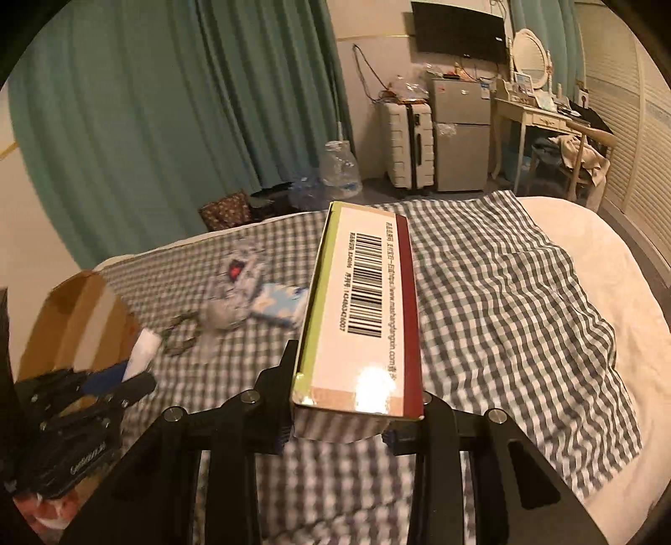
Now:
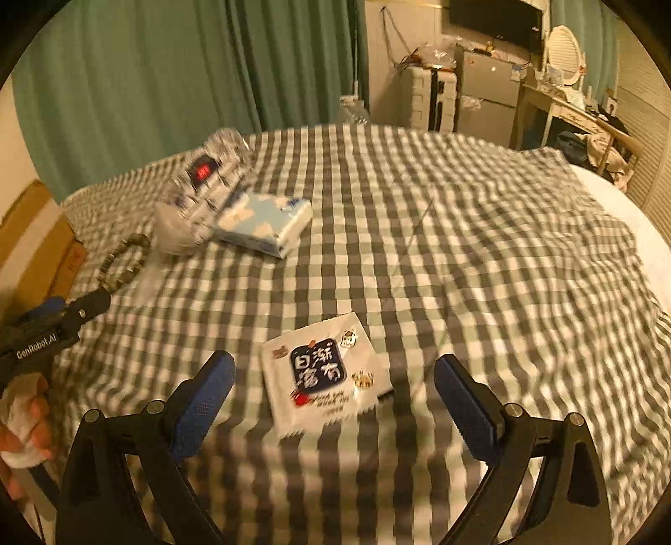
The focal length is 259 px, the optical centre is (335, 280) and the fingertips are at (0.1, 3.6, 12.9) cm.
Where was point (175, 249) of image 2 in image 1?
[225, 326]
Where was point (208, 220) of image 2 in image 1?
[244, 304]
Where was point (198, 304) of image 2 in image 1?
[248, 359]
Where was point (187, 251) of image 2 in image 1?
[234, 326]
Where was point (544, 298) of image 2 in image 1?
[465, 334]
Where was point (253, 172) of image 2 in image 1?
[265, 259]
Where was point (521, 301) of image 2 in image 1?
[444, 339]
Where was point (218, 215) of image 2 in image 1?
[251, 301]
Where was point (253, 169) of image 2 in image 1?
[265, 257]
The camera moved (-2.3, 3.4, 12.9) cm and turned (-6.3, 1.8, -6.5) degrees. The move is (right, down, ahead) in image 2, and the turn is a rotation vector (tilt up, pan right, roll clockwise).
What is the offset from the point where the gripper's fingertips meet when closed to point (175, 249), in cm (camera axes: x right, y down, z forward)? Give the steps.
In image 1: (225, 326)
Lens distortion: too large to triangulate
Estimated depth ≈ 18.5 cm
Right of the camera ≈ -13.3 cm
Down from the camera ≈ -2.6 cm
From the fingertips = (right, down, depth) − fingertips = (-13.3, -2.6, 18.5) − (0.1, 3.6, 12.9) = (-13.4, -6.2, 5.6) cm
Between the fingers? no
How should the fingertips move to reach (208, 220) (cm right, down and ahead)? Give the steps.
In image 1: (244, 304)
Lens distortion: too large to triangulate
Estimated depth ≈ 20.5 cm
Right of the camera ≈ -11.2 cm
Down from the camera ≈ -5.3 cm
From the fingertips = (right, down, depth) − fingertips = (-11.2, -5.3, 20.5) − (0.1, 3.6, 12.9) = (-11.3, -8.9, 7.6) cm
Between the fingers? no
